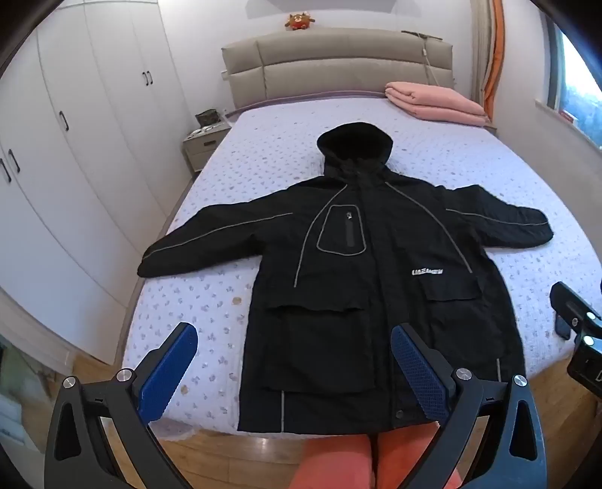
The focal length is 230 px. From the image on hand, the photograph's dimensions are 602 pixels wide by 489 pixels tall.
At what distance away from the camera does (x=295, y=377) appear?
1.060 ft

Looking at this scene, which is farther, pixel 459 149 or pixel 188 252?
pixel 459 149

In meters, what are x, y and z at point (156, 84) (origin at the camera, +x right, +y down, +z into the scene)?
(-1.055, -1.294, 1.147)

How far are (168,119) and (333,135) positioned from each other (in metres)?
1.49

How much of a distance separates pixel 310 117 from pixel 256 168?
61.7 cm

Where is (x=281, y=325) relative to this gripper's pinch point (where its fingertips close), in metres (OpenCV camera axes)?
(-0.025, 0.082, 0.248)

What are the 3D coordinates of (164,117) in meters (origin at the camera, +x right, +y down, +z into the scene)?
(-1.008, -1.058, 1.336)

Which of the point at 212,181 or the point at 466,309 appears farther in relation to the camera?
the point at 212,181

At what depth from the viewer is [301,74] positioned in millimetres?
1293

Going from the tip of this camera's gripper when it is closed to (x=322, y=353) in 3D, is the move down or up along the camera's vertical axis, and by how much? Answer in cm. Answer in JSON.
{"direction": "down", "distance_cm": 11.7}

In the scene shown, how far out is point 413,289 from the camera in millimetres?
382

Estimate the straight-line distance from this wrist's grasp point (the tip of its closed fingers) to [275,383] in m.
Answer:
0.25

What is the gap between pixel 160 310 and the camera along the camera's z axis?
0.46 meters

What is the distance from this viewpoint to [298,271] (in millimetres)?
444

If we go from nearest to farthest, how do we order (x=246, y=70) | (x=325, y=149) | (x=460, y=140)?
1. (x=325, y=149)
2. (x=460, y=140)
3. (x=246, y=70)

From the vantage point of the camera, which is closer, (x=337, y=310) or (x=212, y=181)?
(x=337, y=310)

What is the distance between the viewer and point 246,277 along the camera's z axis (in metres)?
0.48

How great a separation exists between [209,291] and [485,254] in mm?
617

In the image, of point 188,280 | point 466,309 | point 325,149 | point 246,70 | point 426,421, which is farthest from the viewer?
point 246,70

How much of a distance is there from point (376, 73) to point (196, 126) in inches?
63.20

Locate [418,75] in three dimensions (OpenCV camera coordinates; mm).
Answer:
(948, -1402, 1212)

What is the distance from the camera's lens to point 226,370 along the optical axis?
0.36m

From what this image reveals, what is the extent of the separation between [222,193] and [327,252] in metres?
0.44

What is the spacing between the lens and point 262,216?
560 millimetres

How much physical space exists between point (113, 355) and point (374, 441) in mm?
1238

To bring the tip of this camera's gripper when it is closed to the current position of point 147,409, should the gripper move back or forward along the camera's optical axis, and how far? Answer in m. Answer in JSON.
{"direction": "back", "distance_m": 0.071}

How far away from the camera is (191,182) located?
5.920 ft
